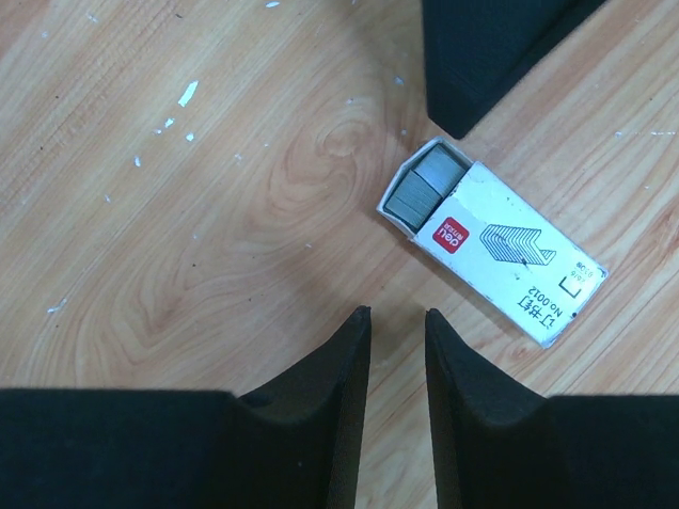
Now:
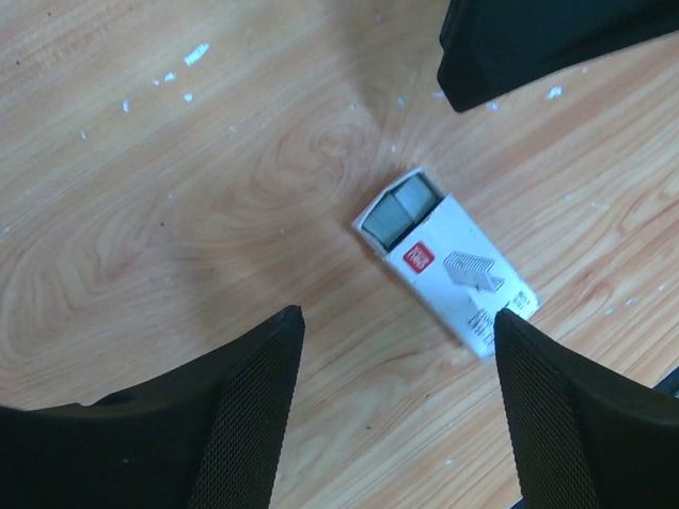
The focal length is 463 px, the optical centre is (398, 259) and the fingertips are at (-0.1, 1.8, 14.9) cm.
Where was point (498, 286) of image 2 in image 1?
[549, 259]
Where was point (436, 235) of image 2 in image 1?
[467, 207]
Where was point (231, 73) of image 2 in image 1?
[224, 102]
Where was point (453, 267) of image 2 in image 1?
[492, 241]
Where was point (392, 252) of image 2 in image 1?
[420, 232]
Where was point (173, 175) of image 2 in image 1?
[193, 215]
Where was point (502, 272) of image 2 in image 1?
[552, 242]
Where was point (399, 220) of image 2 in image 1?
[425, 196]
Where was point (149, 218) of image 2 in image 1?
[181, 262]
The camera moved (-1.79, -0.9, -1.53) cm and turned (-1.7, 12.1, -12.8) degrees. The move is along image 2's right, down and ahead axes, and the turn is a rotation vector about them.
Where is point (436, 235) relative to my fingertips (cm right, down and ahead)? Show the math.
Same point in image 1: (467, 207)
Lens distortion: small
With the camera's turn undone = (467, 207) rotated by (1.7, -12.1, 12.8) degrees = (381, 199)
Disparity in x = 381 - 436 = -55 px
Pixels from centre = 381 - 398 = -17 px
Depth = (focal length * move right - pixels from centre * move ahead) / disparity = (463 * (-1.79) - (-17) * (-1.53)) / (-55) = (-828.77 - 26.01) / (-55) = -854.78 / (-55) = 15.5 cm
Right of the camera = (x - centre x) * depth / focal length = (436 - 398) * 15.5 / 463 = 1.3 cm
Down from the camera = (y - centre y) * depth / focal length = (235 - 259) * 15.5 / 463 = -0.8 cm
Offset = (right, down, depth) - fingertips = (1.3, -0.8, 15.5) - (-0.1, 1.8, 14.9) = (1.4, -2.6, 0.6) cm
If I closed now, would that point be between the fingertips? no
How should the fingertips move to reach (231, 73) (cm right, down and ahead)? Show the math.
Same point in image 1: (224, 102)
Lens distortion: small
With the camera's turn undone = (224, 102) rotated by (1.7, -12.1, 12.8) degrees = (146, 19)
Disparity in x = 146 - 231 = -85 px
Pixels from centre = 146 - 398 = -252 px
Depth = (focal length * move right - pixels from centre * move ahead) / disparity = (463 * (-1.79) - (-252) * (-1.53)) / (-85) = (-828.77 - 385.56) / (-85) = -1214.33 / (-85) = 14.3 cm
Right of the camera ~ -5.3 cm
Down from the camera ~ -5.9 cm
Offset = (right, down, depth) - fingertips = (-5.3, -5.9, 14.3) - (-0.1, 1.8, 14.9) = (-5.2, -7.7, -0.6) cm
If I closed now, would that point be between the fingertips? no
